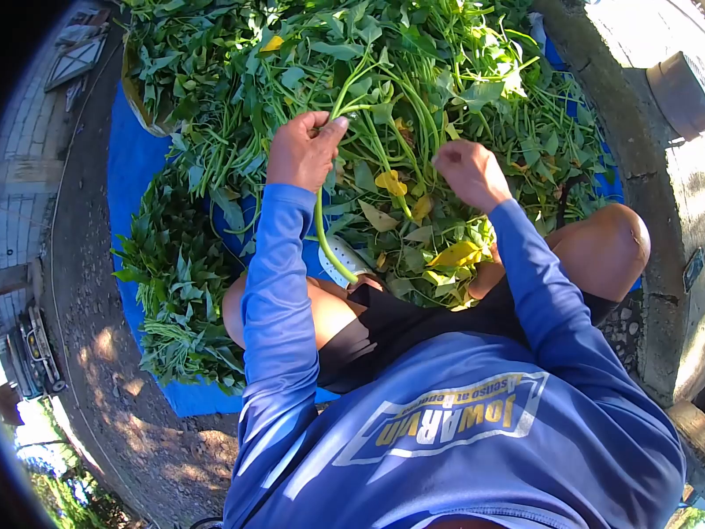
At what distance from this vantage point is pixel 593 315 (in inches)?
11.18

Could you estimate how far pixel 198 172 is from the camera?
0.707 metres

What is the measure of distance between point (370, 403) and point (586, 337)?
10.68 inches

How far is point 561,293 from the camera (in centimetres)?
27.1

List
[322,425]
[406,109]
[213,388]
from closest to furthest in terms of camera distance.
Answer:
1. [322,425]
2. [406,109]
3. [213,388]

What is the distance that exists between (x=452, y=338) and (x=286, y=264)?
0.230 meters

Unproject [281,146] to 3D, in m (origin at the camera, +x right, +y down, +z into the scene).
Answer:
(-0.085, -0.135, 0.285)

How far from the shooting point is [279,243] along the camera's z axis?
0.289 m

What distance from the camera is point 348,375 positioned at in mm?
443

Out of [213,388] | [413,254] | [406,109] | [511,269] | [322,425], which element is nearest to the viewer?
[322,425]

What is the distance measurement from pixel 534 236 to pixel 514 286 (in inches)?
3.01

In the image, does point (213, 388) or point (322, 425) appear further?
point (213, 388)

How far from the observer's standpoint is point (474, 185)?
329mm

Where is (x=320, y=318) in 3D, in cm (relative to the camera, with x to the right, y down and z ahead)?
(-5.1, 8.3, 41.7)

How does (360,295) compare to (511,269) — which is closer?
(511,269)

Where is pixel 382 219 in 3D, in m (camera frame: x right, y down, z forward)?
(0.074, -0.111, 0.662)

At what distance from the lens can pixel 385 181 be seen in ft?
1.791

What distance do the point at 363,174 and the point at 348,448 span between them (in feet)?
1.706

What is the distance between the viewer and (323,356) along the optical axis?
1.362ft

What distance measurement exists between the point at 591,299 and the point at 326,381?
447mm

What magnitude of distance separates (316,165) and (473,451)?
315 millimetres

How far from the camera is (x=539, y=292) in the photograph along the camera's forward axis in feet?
0.947
